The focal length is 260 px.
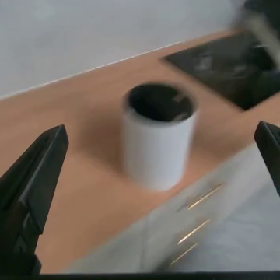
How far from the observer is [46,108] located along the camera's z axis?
0.782 meters

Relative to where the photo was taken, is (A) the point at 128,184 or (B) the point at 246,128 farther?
(B) the point at 246,128

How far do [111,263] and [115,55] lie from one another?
0.736m

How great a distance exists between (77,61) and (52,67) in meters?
0.091

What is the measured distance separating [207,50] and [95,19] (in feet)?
1.643

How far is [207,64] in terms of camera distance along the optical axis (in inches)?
39.79

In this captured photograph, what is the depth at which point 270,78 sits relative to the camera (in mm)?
952

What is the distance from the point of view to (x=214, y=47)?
3.700 ft

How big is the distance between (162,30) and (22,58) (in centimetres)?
57.8

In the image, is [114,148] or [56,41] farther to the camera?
[56,41]

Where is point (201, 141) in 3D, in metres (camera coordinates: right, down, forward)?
(0.169, 0.006, 0.695)

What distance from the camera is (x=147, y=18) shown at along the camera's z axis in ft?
3.263

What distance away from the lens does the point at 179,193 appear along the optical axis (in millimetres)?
584

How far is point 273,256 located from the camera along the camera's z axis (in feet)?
4.152

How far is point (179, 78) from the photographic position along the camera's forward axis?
3.046ft

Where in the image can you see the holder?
(158, 156)

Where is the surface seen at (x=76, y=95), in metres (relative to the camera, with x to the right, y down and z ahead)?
(-0.206, -0.145, 0.836)
